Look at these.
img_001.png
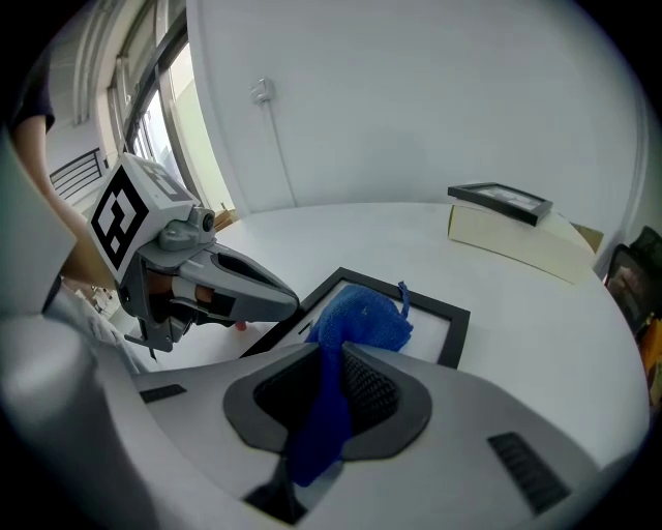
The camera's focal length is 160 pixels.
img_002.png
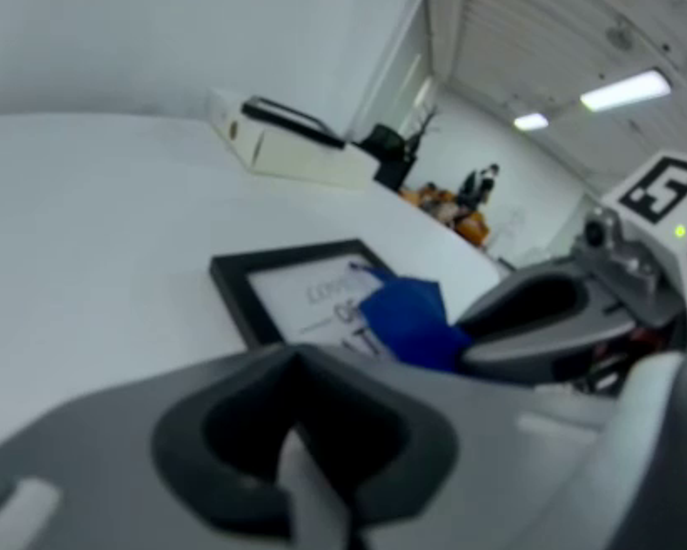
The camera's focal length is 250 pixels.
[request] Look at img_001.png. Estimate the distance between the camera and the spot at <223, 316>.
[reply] Approx. 10.7 cm
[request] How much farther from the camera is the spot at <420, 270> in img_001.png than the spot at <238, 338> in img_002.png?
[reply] 5.8 cm
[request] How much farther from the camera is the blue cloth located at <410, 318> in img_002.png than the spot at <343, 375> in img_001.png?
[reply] 6.1 cm
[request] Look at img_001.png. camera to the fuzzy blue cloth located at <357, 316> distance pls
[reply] Approx. 11.7 cm
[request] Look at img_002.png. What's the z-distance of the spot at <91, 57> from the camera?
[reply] Approx. 17.7 cm
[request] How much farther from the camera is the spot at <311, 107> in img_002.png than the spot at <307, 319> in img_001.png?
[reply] 75.7 cm
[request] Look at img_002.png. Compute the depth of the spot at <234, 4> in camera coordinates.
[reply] Approx. 31.9 cm
